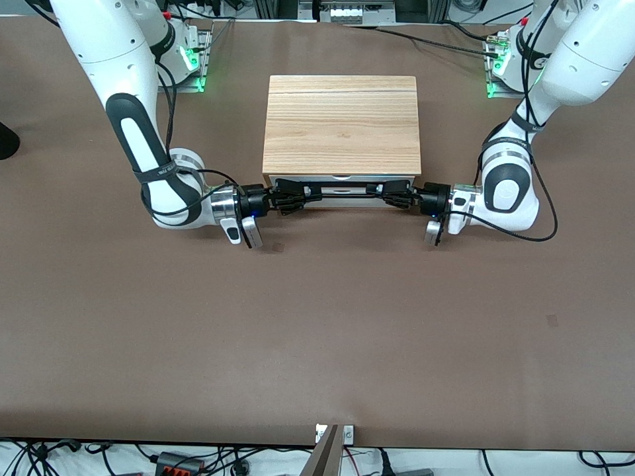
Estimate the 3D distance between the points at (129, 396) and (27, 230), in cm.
52.9
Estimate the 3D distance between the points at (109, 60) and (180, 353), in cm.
65.3
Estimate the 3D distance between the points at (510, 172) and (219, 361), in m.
0.762
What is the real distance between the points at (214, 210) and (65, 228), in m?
0.500
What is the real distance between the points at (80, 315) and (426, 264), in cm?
86.3
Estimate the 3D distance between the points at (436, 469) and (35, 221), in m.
1.171
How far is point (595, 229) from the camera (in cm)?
112.5
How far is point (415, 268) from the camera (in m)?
1.091
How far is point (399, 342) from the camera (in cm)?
103.3
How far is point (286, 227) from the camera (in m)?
1.130
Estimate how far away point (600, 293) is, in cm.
107.1
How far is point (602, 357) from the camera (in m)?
1.020
